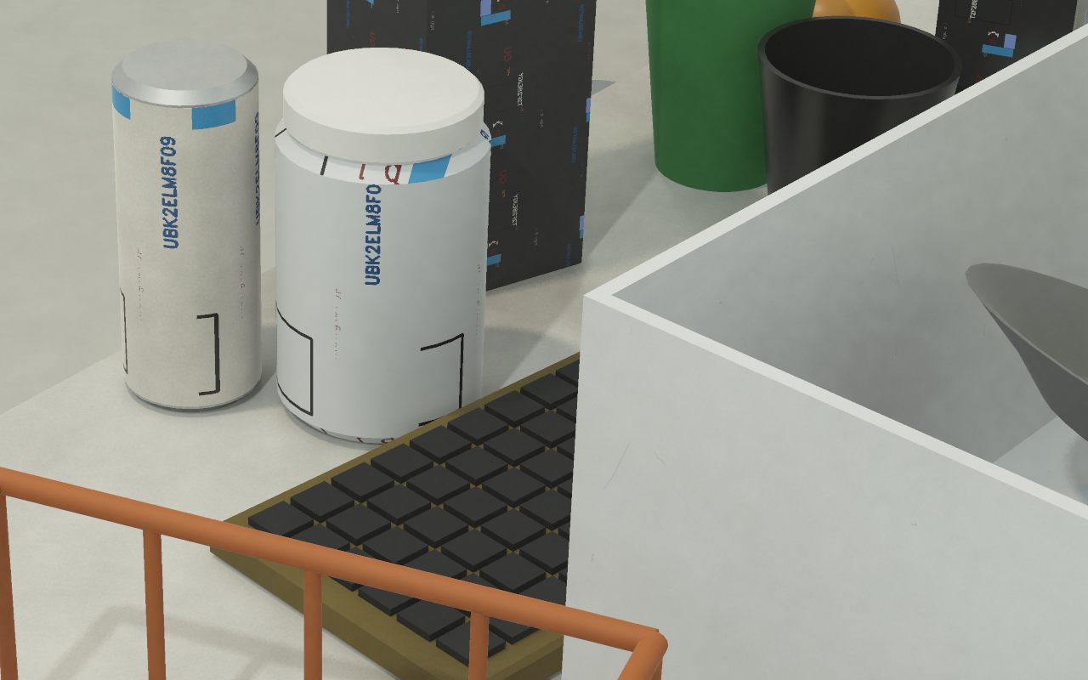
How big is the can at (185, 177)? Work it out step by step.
Physical size ~ 14.0 cm
Opposite edges: (184, 40), (188, 411)
Size in pixels = sqrt((188 - 184)**2 + (411 - 40)**2) = 371 px
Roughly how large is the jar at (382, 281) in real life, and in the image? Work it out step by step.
Physical size ~ 14.7 cm
Opposite edges: (382, 48), (382, 443)
Size in pixels = 443 - 48 = 395 px
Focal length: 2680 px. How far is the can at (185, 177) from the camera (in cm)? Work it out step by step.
Depth = focal length * physical size / size in pixels = 2680 * 14.0 / 371 = 101.1 cm
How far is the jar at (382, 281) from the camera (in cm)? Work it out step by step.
Depth = focal length * physical size / size in pixels = 2680 * 14.7 / 395 = 99.7 cm
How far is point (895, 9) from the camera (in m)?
1.273
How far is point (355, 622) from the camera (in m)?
0.886
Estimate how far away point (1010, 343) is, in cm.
98.1
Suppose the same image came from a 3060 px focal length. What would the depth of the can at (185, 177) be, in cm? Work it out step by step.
Depth = focal length * physical size / size in pixels = 3060 * 14.0 / 371 = 115.5 cm
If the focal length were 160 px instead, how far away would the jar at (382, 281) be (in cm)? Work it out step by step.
Depth = focal length * physical size / size in pixels = 160 * 14.7 / 395 = 6.0 cm
